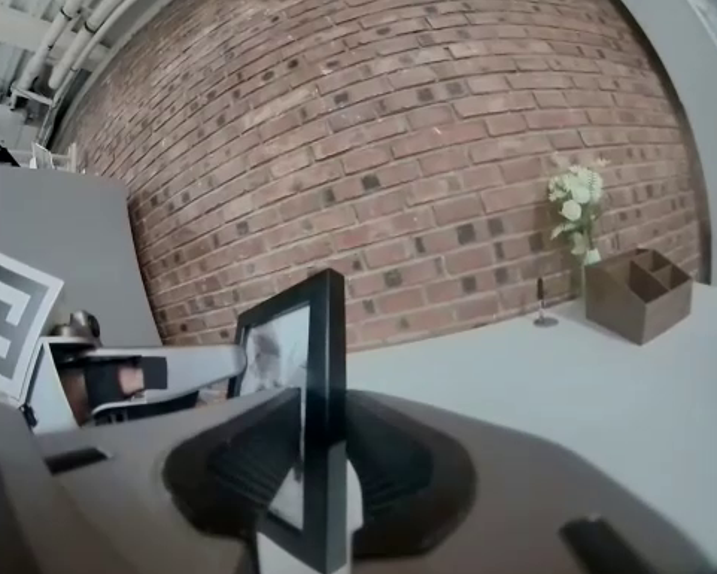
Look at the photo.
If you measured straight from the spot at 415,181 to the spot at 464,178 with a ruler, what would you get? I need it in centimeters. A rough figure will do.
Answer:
11 cm.
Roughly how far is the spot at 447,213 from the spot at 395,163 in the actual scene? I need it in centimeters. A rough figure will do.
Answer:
17 cm.
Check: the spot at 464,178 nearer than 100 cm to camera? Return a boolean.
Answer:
True
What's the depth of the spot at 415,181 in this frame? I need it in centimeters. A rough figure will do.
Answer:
49 cm.
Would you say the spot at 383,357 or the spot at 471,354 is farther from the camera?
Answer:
The spot at 383,357.
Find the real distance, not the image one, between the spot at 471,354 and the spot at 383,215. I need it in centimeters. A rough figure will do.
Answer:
36 cm.
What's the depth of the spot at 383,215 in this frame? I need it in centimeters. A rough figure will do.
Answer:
51 cm.
